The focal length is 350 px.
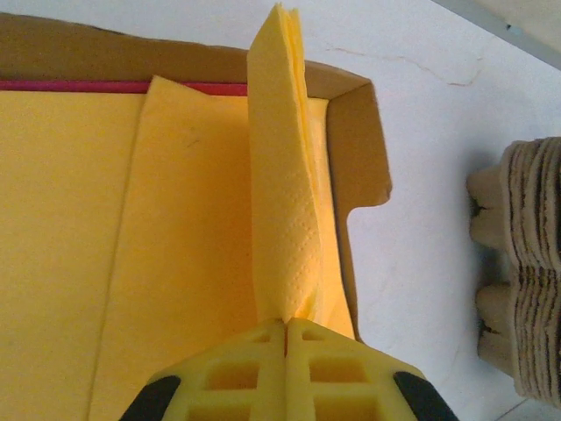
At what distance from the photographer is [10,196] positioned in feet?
0.389

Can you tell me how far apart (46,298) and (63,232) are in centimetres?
2.4

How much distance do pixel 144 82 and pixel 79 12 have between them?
0.050 metres

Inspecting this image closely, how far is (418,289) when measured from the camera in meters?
0.272

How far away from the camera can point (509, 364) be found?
0.917ft

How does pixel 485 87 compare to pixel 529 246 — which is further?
pixel 485 87

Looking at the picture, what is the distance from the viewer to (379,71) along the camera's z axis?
0.254 meters

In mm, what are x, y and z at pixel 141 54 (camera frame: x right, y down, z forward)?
(-47, -53, 116)

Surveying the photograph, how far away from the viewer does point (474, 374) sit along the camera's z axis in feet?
1.033

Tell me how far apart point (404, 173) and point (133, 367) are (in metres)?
0.221

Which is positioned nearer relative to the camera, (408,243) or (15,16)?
(15,16)

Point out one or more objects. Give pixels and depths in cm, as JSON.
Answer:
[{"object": "folded yellow napkin", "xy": [285, 175], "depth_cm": 10.1}]

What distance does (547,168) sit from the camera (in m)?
0.243

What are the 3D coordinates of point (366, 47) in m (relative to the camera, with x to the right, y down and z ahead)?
(0.062, -0.117, 0.247)

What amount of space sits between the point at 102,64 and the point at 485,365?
384mm

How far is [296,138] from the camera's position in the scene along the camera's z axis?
0.101 metres

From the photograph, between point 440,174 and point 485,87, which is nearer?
point 440,174

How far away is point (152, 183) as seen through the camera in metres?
0.143
